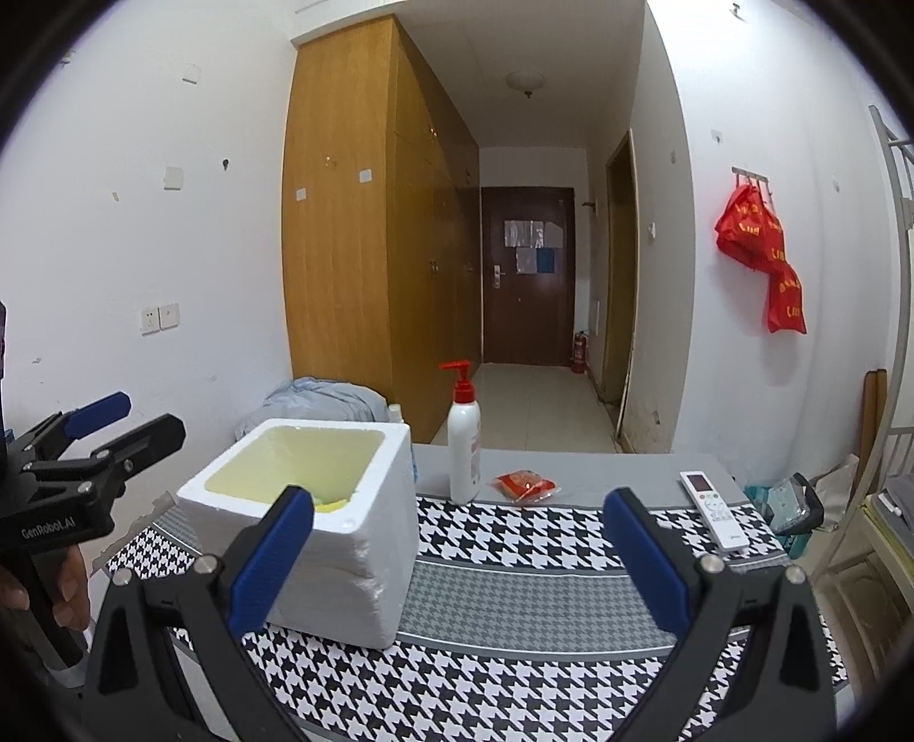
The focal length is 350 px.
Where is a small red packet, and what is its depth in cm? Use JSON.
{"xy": [524, 486], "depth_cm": 47.8}
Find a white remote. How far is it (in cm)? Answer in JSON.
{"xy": [713, 509], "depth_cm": 37.4}
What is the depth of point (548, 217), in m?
3.413
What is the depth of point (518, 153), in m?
3.237
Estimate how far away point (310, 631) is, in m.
0.252
